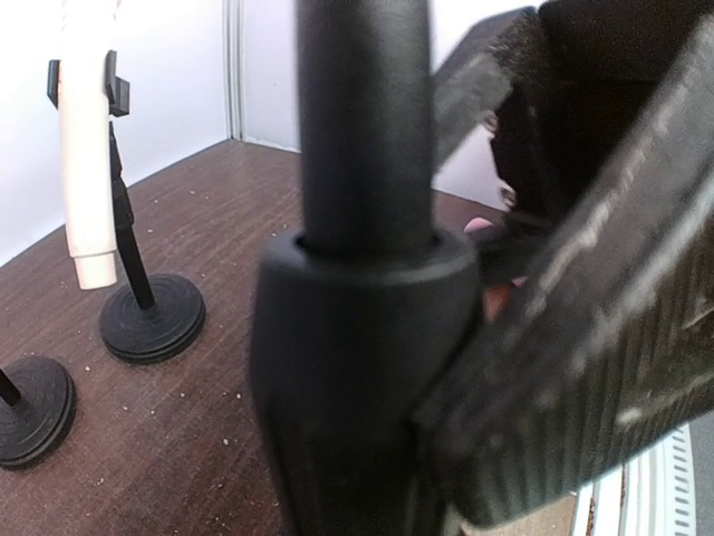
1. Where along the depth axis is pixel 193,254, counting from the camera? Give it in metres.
Somewhere near 0.410 metres.
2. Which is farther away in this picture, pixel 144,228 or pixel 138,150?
That would be pixel 138,150.
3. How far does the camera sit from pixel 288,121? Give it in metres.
About 0.718 metres.
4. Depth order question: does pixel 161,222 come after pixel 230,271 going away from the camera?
yes
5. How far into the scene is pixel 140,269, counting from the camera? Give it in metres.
0.282 metres, roughly.
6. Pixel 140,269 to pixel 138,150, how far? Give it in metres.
Approximately 0.413 metres.
